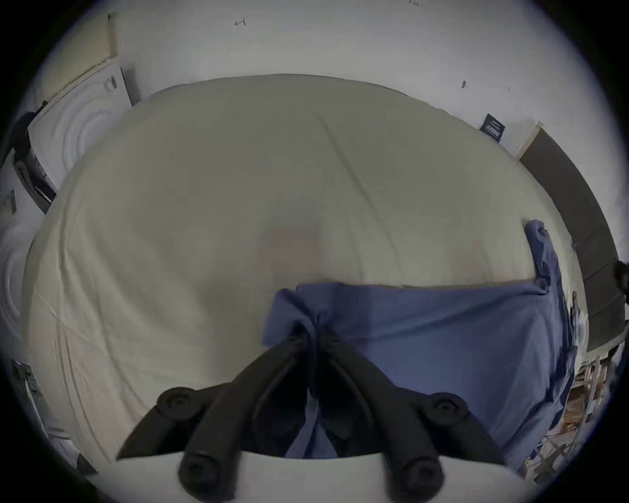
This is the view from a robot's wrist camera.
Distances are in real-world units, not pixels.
**Straight-line distance, point (454, 121) to point (180, 187)?**
898 mm.

**For this photo, is point (180, 187) or point (330, 156) closer to the camera?**
Point (180, 187).

**What's the camera depth reading for point (454, 121)?**
478 mm.

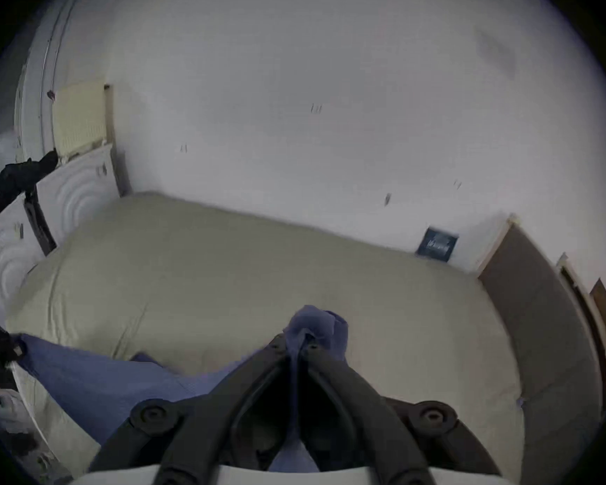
**Straight-line distance, point (408, 167) to point (299, 239)?**
516 mm.

**For this photo, is point (446, 306) or point (388, 259) closer to the camera?**
Point (446, 306).

**What's the camera depth reading for point (156, 175)?**
929 mm.

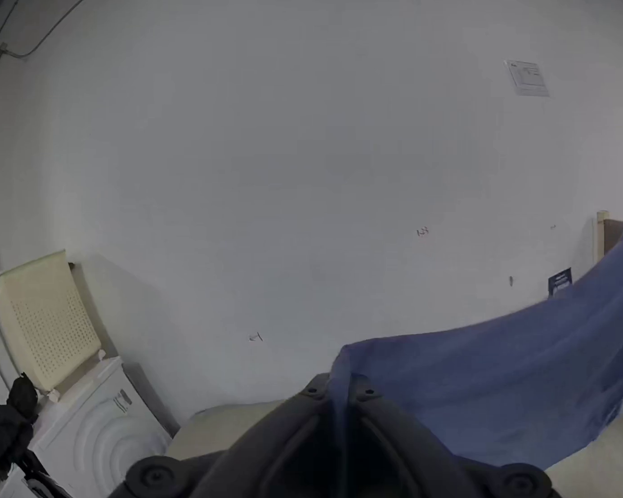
**Straight-line distance, point (549, 271) to point (494, 257)?**
345 mm.

**For this photo, is point (451, 173) or point (136, 264) closer to the camera?**
Point (451, 173).

**What's the camera depth reading for point (357, 333)?**
825 mm.

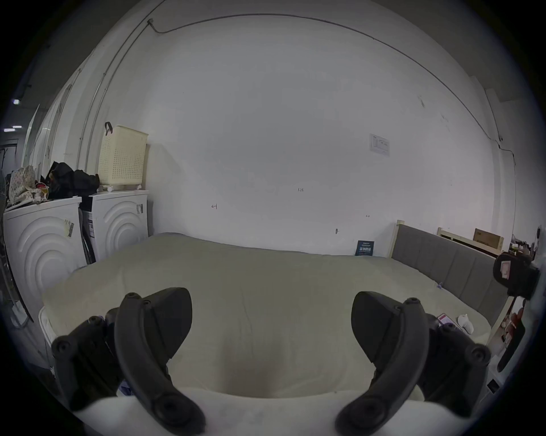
**Straight-line distance, point (251, 323) to point (198, 287)?**
277 mm.

**For this photo, is point (370, 189) or point (251, 323) closer to the camera?**
Point (251, 323).

**What's the camera depth reading for point (304, 126)?**
1101 mm.

